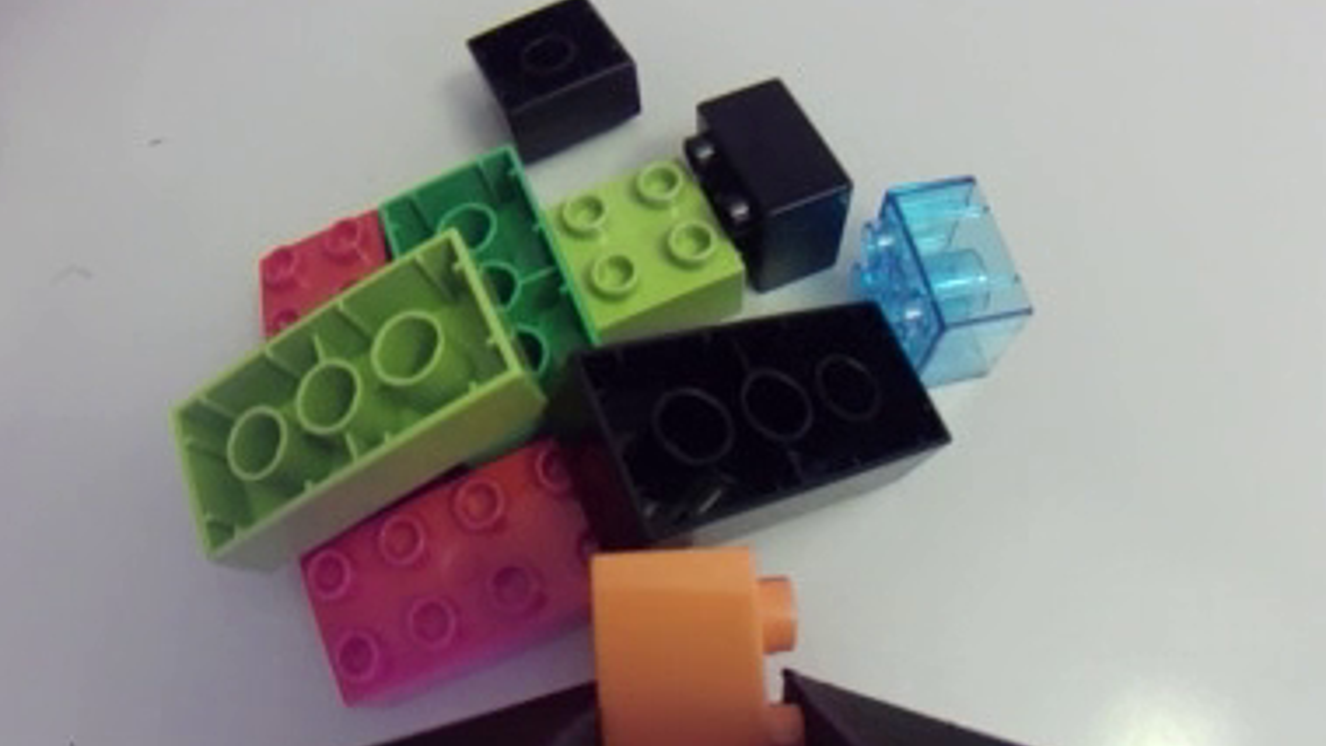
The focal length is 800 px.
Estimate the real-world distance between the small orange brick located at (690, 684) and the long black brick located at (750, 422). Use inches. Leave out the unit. 1.7
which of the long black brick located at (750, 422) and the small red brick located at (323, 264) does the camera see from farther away small red brick
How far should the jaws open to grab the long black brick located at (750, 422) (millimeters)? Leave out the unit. 32
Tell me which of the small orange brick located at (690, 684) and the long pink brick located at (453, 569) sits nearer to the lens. small orange brick
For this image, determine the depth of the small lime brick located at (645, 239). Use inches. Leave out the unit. 6.0
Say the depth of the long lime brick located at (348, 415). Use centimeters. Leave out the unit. 11.9
